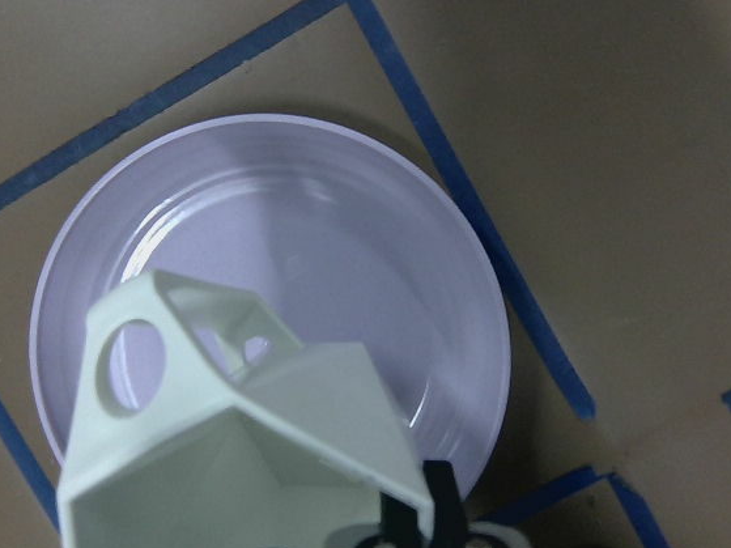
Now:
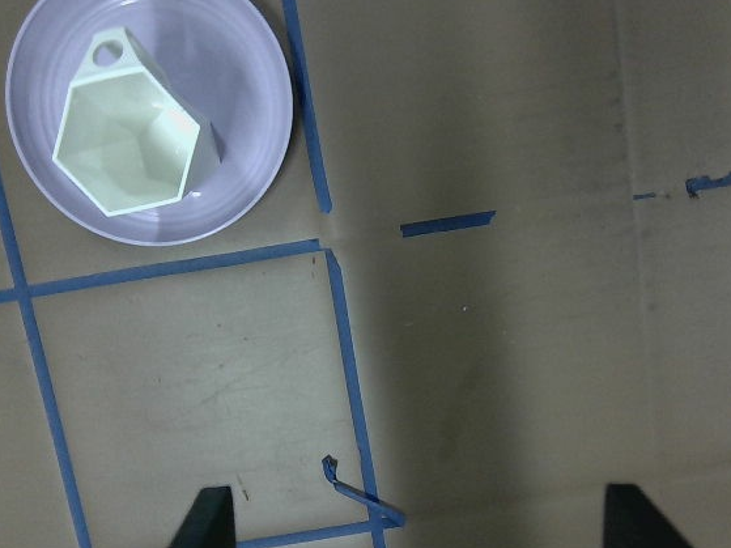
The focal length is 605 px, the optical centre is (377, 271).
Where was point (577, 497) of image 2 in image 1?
out of view
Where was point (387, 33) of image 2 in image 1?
[596, 102]
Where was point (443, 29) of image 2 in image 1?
[687, 60]
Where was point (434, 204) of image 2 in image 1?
out of view
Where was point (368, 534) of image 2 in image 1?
out of view
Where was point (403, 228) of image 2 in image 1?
[726, 398]
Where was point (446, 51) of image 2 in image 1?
[703, 93]
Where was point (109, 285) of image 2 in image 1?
out of view
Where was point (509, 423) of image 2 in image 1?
out of view
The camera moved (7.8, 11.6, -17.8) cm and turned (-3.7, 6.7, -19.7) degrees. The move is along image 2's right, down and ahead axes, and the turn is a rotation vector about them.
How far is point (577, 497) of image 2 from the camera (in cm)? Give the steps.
Same point in image 1: out of view, so can't triangulate
Depth by eye: about 50.7 cm
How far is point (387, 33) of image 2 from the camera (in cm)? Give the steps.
Same point in image 1: (596, 102)
Lens distortion: small
With the camera's turn undone = (596, 102) rotated by (3.7, -6.7, 19.7) degrees = (572, 138)
Shift in x = 572 - 387 = 185 px
Pixels from centre = 572 - 377 = 195 px
Depth = (focal length * move right - pixels from centre * move ahead) / shift = (605 * 7.8 - 195 * (-17.8)) / 185 = (4719 - (-3471)) / 185 = 8190 / 185 = 44.3 cm
